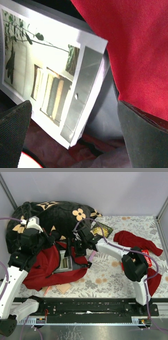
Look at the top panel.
<question>Hey, which is nearer the camera, point [72, 40] or point [47, 99]?</question>
<answer>point [72, 40]</answer>
<question>please estimate depth for point [79, 85]
In cm, please. Just the number.</question>
<answer>17.5</answer>
<question>If you stretched a string from point [33, 81] straight to the pale book at [41, 77], how long would it be? In cm, please. Just the number.</question>
<answer>1.9</answer>
<question>Which object has the greater depth, point [104, 126] or point [134, 136]?</question>
<answer>point [104, 126]</answer>
<question>Measure point [47, 99] to point [79, 85], straight line. In cm, please. Just the number.</question>
<answer>6.3</answer>
<question>What's the camera depth reading for point [64, 7]? In cm, please. Just the number.</question>
<answer>19.1</answer>
<question>How far is the pale book at [41, 77] from me, looking through this camera? In cm, please. Just the number.</question>
<answer>20.5</answer>
<question>Camera distance of point [33, 81]? In cm, please. Just the number.</question>
<answer>21.6</answer>
